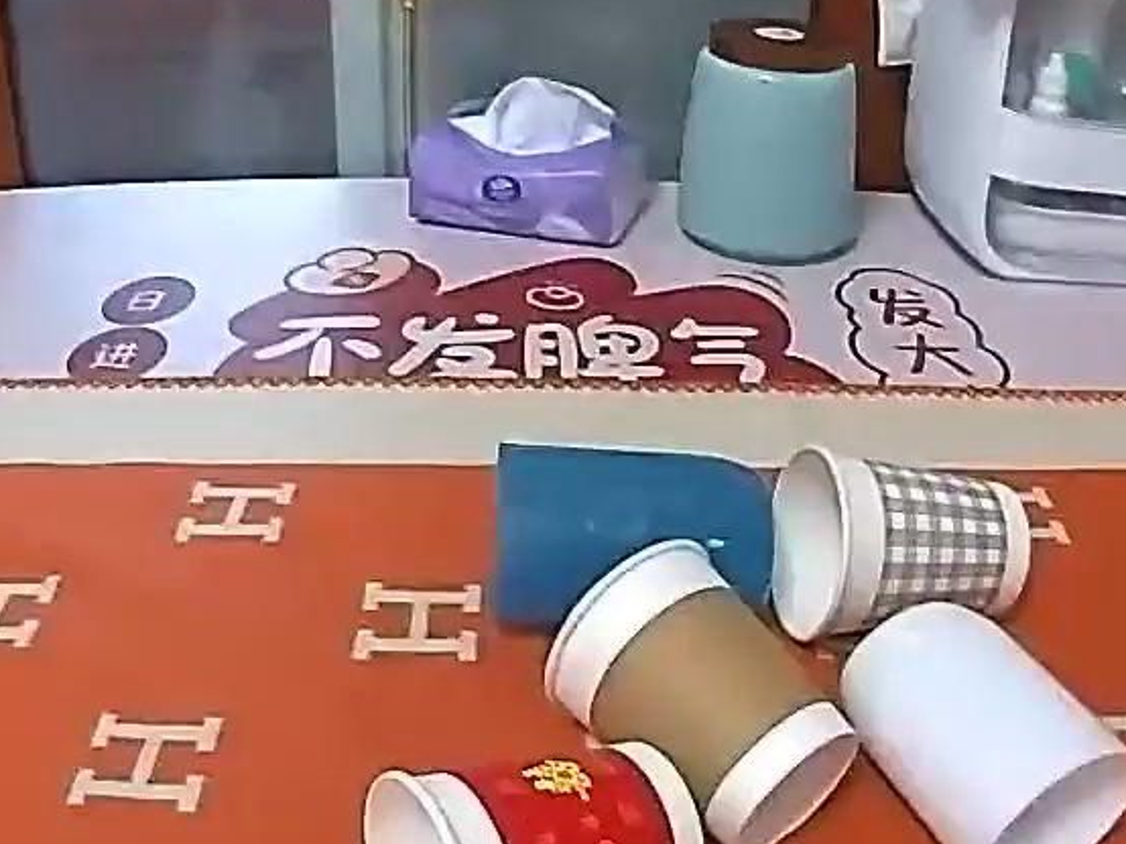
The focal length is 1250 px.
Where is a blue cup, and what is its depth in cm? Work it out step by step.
Pixel: (572, 509)
Endpoints: (496, 536), (771, 536)
Apparent span = 771 - 496 = 275 px
True span: about 10.6 cm
Distance = focal length * true span / apparent span = 1250 * 10.6 / 275 = 48.2 cm
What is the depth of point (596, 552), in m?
0.469
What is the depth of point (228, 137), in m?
0.960
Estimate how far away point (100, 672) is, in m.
0.476
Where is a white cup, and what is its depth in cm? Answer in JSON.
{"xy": [978, 739], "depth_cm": 38.0}
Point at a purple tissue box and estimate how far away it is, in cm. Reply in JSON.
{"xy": [572, 196], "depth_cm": 80.4}
